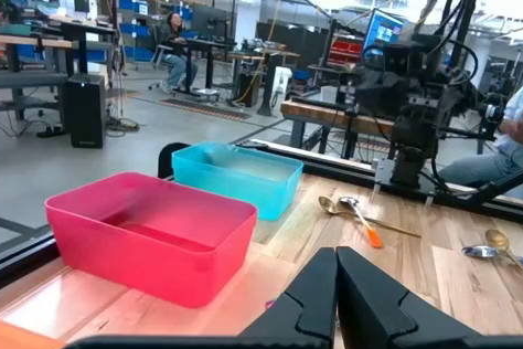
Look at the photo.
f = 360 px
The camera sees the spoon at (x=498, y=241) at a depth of 22.5 inches.
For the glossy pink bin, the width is 7.6 inches.
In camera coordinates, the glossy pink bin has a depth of 17.9 inches.
